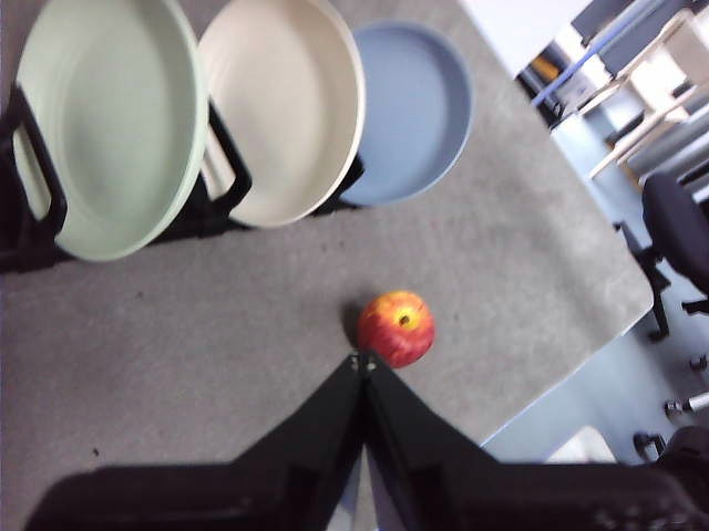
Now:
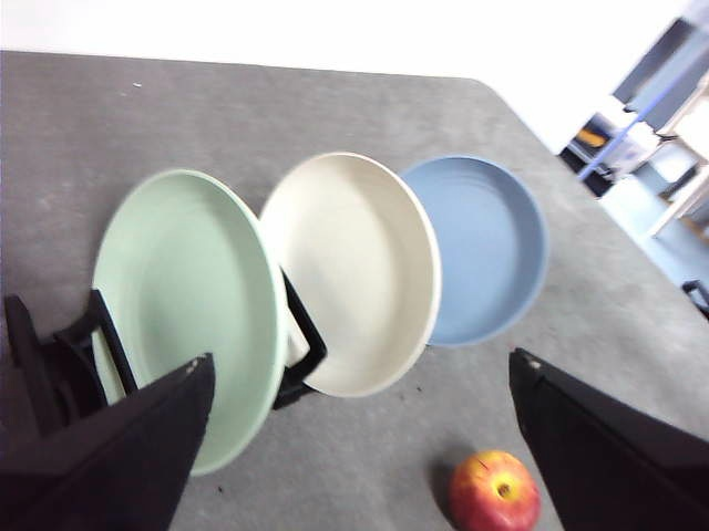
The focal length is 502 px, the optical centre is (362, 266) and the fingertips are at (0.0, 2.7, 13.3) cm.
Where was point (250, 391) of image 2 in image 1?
[163, 195]
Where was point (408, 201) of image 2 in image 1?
[341, 43]
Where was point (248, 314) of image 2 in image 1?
[171, 118]
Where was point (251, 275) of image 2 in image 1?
[175, 80]
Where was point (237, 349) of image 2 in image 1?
[157, 154]
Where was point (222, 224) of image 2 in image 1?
[149, 28]
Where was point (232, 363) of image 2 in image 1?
[151, 168]
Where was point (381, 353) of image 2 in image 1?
[303, 192]
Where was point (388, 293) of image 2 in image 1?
[314, 136]
